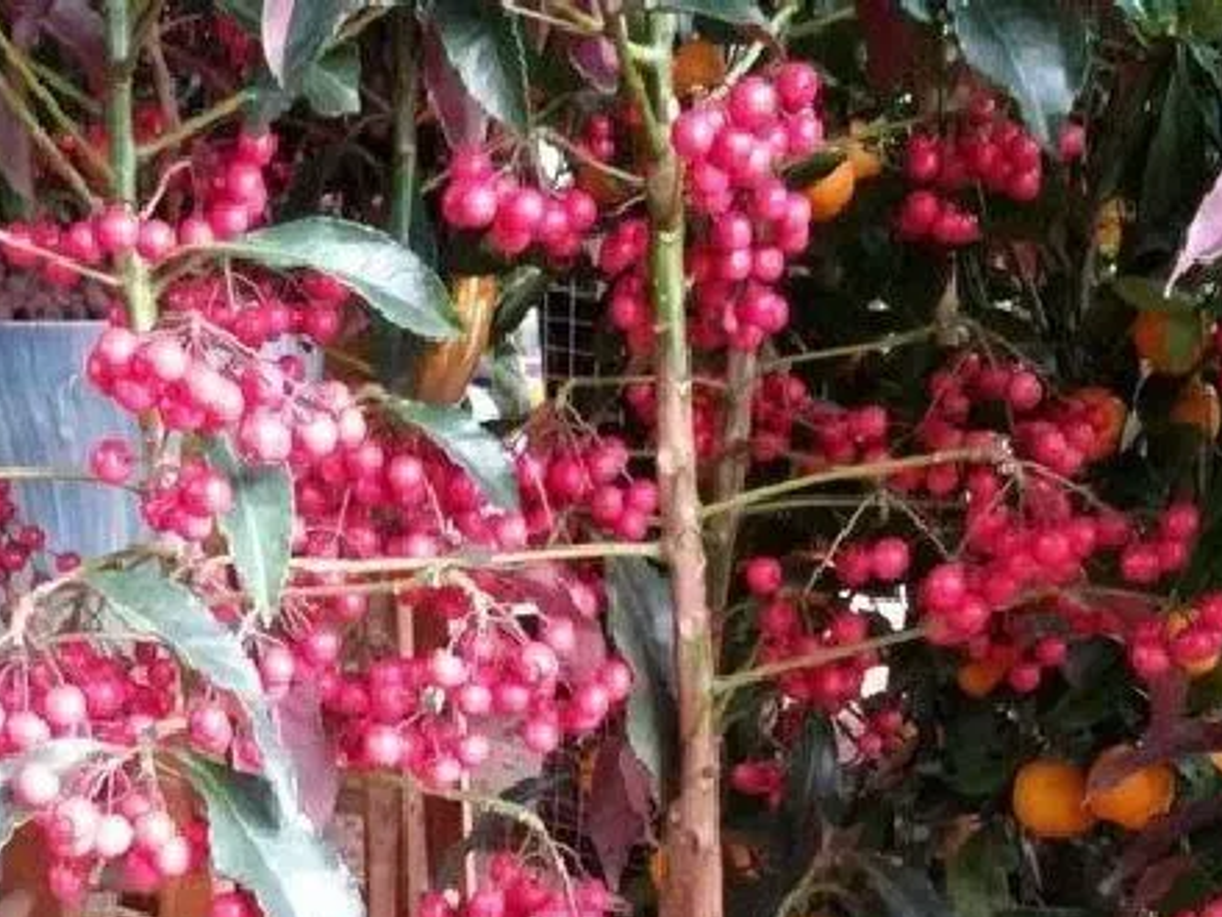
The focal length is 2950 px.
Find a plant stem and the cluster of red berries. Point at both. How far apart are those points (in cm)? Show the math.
Plant stem: at (695, 646), depth ~ 72.1 cm
Cluster of red berries: at (476, 696), depth ~ 65.8 cm
Offset across the image ~ 5.4 cm
Depth offset = 72.1 - 65.8 = 6.3 cm
Distance = sqrt(offset across the image**2 + depth offset**2) = sqrt(5.4**2 + 6.3**2) = 8.3 cm
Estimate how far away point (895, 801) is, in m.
0.867
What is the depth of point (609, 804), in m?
0.778
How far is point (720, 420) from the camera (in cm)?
76.1
